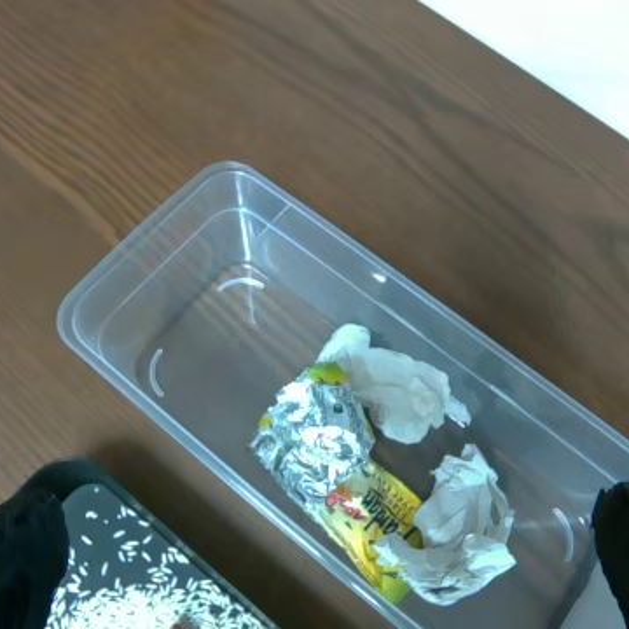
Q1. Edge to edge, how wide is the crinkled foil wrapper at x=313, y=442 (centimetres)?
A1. About 6.5 centimetres across.

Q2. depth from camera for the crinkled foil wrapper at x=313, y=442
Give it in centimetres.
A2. 31.5 centimetres or so.

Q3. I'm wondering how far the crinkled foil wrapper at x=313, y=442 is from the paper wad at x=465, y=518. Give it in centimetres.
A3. Around 9.5 centimetres, point to point.

